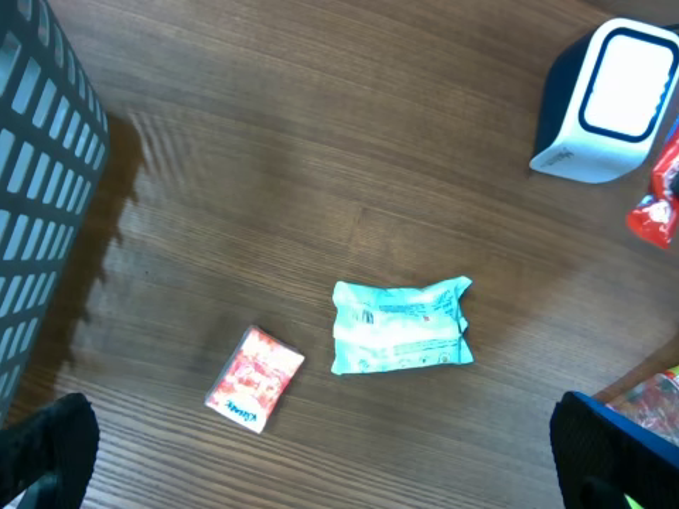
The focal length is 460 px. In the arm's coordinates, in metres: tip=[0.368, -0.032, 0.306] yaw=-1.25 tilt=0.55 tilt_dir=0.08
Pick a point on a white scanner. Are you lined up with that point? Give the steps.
White scanner: at (608, 85)
Spot straight below the gripper: (274, 319)
Offset right in the image ≈ 0.274 m
Offset up in the image ≈ 0.201 m
Image right, in the arm's axes = (cos(yaw), sin(yaw)) = (cos(-1.25), sin(-1.25)) = (0.315, -0.949)
Image up, in the arm's axes = (-sin(yaw), cos(yaw)) = (0.949, 0.315)
Move = offset right * image right + offset up * image up = 0.274 * (0.315, -0.949) + 0.201 * (0.949, 0.315) = (0.277, -0.197) m
Target = tip + move = (0.368, -0.032) + (0.277, -0.197) = (0.645, -0.229) m
Distance to move = sqrt(0.277^2 + (-0.197)^2) = 0.340 m
Lined up (within 0.02 m)? 0.340 >= 0.02, so no
